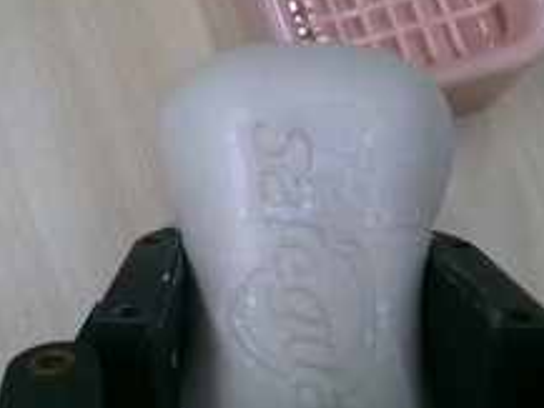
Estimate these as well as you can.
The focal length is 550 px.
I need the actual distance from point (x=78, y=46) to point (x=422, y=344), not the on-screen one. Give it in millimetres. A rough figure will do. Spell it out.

one hundred fifty-three millimetres

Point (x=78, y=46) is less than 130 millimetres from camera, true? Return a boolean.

false

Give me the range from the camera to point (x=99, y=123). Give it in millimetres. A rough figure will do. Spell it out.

one hundred seventy-eight millimetres

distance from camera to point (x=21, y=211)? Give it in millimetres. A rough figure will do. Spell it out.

one hundred seventy-one millimetres

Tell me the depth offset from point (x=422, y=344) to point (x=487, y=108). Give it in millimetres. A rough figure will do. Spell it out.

one hundred thirteen millimetres

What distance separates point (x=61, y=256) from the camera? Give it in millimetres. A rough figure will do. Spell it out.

one hundred sixty-nine millimetres

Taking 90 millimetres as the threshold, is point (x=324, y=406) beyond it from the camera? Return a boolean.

false

